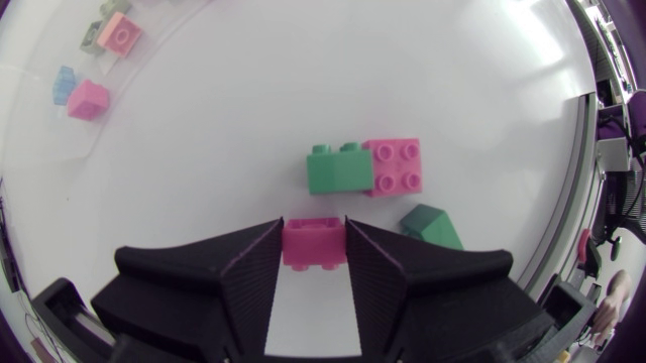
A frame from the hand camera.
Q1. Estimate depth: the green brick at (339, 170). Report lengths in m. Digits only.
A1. 0.107

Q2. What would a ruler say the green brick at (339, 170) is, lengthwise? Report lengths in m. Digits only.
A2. 0.031

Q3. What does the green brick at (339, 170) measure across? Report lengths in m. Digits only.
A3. 0.018

